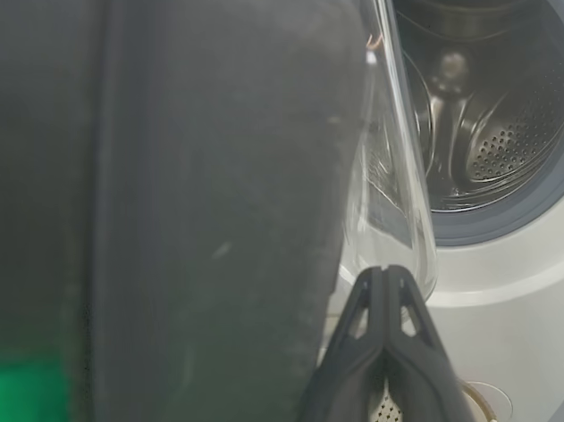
The depth of the spot at 531,252 is 46.2 cm.
Measured from the camera, the spot at 447,87 is 45.4 cm away.
The range from the camera to the spot at 449,259 is 50.6 cm.
